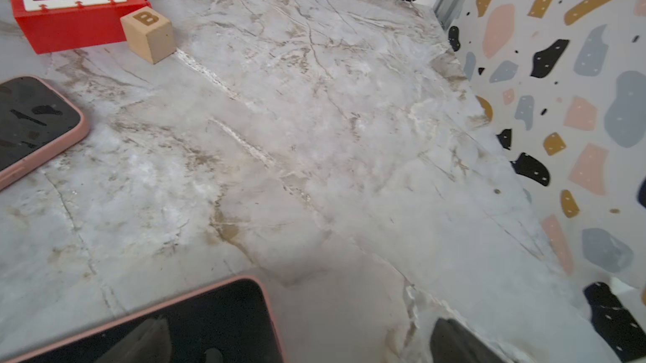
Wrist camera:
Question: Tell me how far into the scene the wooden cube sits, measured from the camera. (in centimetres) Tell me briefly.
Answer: 24.0 cm, roughly.

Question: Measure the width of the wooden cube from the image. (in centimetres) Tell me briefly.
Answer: 4.4 cm or so.

